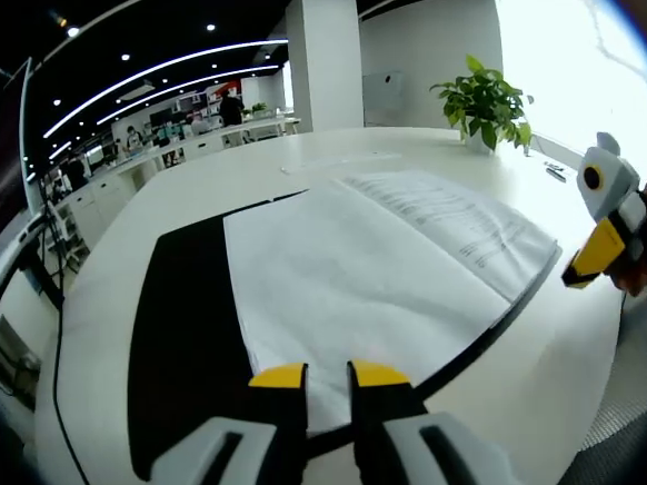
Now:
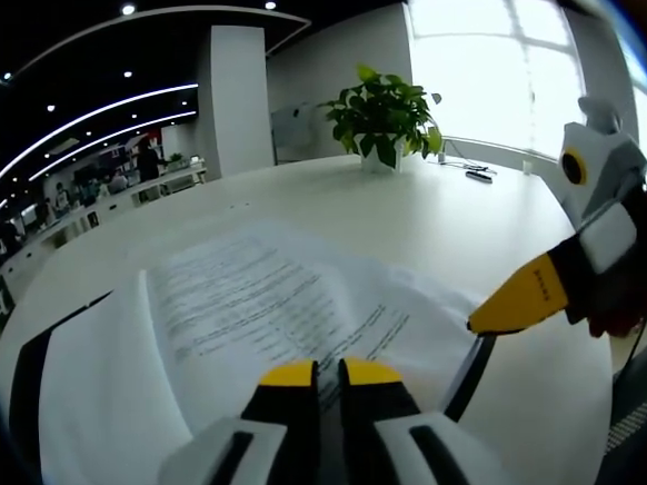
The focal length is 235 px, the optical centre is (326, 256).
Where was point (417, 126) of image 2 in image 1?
[512, 119]
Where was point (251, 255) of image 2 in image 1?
[427, 184]
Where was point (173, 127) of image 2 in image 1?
[254, 78]
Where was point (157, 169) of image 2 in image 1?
[240, 116]
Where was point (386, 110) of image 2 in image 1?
[492, 102]
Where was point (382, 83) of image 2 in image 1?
[489, 78]
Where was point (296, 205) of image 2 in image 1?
[430, 162]
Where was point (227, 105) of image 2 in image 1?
[321, 63]
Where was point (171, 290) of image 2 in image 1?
[384, 192]
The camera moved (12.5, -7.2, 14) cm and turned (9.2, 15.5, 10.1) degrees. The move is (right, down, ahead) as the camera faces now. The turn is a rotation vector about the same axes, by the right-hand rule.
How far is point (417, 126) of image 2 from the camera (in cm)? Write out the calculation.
Same point in image 1: (512, 119)
Lens distortion: too large to triangulate
Depth by eye ~ 59.2 cm
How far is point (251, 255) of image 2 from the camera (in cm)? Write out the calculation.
Same point in image 1: (427, 184)
Lens distortion: too large to triangulate
Depth by eye ~ 24.1 cm
